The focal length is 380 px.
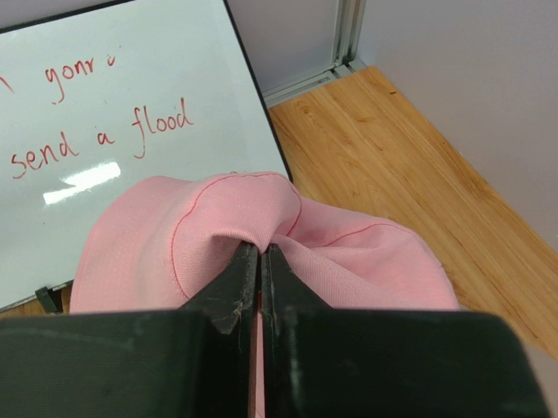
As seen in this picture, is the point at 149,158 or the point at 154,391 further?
the point at 149,158

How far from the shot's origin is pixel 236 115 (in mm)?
484

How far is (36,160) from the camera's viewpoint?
0.42 m

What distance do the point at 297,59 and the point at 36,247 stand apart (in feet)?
1.64

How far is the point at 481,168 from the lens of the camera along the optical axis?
0.52m

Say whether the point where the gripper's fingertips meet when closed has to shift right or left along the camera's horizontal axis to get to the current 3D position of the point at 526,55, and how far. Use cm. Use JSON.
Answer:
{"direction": "right", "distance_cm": 26.3}

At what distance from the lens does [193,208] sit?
0.15m

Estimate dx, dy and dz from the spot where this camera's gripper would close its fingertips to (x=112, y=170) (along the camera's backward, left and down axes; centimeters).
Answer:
(-29.3, 19.4, -6.3)

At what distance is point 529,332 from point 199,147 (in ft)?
1.45

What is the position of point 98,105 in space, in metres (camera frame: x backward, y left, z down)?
(-0.436, 0.216, -0.123)

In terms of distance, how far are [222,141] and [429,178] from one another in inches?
11.41

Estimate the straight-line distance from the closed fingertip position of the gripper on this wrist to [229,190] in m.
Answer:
0.03

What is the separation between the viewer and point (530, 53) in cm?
39.0

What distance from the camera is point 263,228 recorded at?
5.58 inches

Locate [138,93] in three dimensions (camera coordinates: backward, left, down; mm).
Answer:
(-448, 172, -142)

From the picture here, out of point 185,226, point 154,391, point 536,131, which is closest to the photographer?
point 154,391

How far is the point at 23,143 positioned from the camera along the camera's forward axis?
0.41 metres

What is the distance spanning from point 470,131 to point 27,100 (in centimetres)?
55.6

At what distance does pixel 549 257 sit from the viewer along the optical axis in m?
0.47

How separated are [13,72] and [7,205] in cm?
15.2

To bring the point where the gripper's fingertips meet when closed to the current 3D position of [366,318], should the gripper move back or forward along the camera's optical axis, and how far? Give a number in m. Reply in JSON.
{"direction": "back", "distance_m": 0.115}

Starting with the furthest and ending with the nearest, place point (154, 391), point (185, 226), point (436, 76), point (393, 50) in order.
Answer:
point (393, 50)
point (436, 76)
point (185, 226)
point (154, 391)

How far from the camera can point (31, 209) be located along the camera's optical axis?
418 mm

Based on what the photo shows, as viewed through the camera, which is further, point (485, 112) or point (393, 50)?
point (393, 50)

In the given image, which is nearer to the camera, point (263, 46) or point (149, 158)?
point (149, 158)

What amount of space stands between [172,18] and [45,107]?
0.19 meters

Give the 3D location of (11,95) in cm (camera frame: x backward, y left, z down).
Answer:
(-40.9, 30.4, -12.9)
